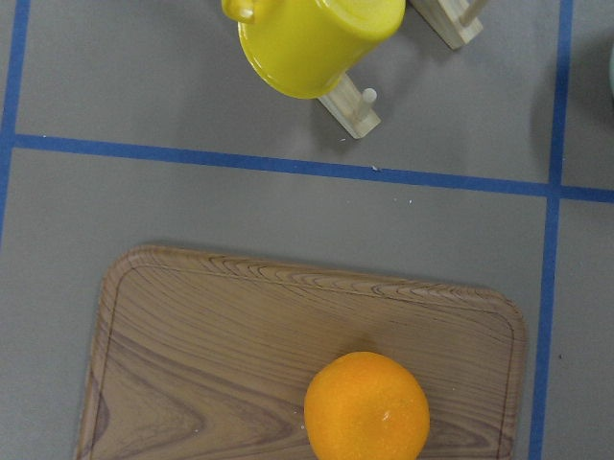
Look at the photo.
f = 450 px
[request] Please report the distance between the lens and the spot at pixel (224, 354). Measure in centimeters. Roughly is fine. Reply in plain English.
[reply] The spot at pixel (224, 354) is at a depth of 31cm.
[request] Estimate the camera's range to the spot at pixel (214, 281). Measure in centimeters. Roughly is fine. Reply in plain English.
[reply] The distance from the camera to the spot at pixel (214, 281) comes out to 31cm.
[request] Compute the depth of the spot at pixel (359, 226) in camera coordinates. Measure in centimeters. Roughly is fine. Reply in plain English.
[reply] The spot at pixel (359, 226) has a depth from the camera of 33cm.
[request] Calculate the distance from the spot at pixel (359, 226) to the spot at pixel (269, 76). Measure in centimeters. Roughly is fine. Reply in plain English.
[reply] Between the spot at pixel (359, 226) and the spot at pixel (269, 76), the distance is 13cm.
